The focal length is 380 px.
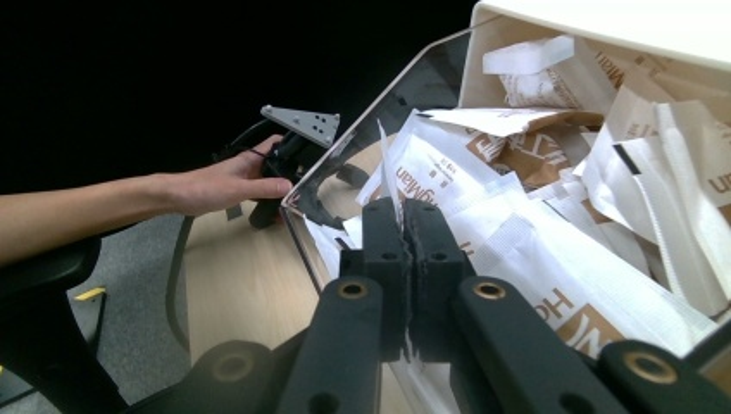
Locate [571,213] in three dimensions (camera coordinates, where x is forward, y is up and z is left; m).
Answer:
(0.112, -0.002, -0.062)

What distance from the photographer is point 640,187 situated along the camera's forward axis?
100 mm

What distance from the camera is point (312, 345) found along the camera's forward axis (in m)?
0.057

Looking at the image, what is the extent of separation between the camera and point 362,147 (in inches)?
6.66

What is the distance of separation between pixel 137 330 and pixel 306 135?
1311 mm

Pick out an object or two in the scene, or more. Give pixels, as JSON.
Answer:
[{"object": "clear wall", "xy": [380, 95]}]

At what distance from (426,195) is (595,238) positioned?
59 mm

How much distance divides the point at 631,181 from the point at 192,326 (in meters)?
0.398

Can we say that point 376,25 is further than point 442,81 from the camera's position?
Yes

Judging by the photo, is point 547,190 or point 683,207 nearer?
point 683,207

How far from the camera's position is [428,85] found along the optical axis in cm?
17.0

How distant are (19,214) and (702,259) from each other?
501 mm

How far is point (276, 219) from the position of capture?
47.3cm

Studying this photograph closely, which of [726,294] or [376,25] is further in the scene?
[376,25]

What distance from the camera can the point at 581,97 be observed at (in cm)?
13.9

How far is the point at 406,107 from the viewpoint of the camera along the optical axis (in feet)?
0.558

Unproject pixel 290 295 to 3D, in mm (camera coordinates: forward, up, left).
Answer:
(384, -90, 75)

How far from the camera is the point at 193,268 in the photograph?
0.448m
